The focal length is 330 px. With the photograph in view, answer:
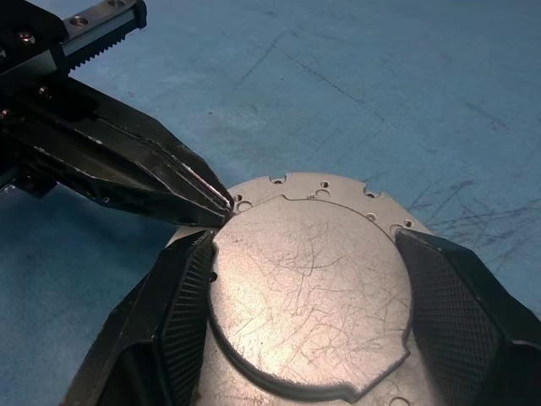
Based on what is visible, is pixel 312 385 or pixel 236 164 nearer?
pixel 312 385

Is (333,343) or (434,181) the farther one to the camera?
(434,181)

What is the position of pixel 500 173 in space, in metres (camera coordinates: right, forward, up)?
(0.119, 0.170, 0.017)

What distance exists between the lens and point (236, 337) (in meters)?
0.083

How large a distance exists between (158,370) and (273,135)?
0.152m

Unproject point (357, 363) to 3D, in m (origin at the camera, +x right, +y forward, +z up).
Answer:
(0.021, 0.078, -0.037)

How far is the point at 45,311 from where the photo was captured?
136 millimetres

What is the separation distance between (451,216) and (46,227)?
7.61 inches

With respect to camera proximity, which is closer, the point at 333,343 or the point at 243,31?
the point at 333,343

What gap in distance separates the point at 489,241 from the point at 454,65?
0.142m

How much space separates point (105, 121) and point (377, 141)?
5.48 inches

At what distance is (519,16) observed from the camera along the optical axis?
10.39 inches

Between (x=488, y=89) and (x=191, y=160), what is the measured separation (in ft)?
0.665

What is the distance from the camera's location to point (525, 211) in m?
0.156

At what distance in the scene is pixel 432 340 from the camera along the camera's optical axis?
3.17 inches

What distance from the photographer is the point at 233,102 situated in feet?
0.701

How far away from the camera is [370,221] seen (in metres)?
0.103

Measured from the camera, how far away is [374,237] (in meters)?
0.100

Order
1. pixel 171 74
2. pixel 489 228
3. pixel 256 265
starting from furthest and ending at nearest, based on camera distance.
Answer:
1. pixel 171 74
2. pixel 489 228
3. pixel 256 265

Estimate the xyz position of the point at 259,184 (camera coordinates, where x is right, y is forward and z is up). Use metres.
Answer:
(-0.003, 0.119, 0.007)

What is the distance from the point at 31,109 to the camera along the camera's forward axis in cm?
10.8

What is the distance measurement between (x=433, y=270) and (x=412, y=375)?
0.026 meters

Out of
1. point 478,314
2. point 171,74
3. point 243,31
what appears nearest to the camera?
point 478,314
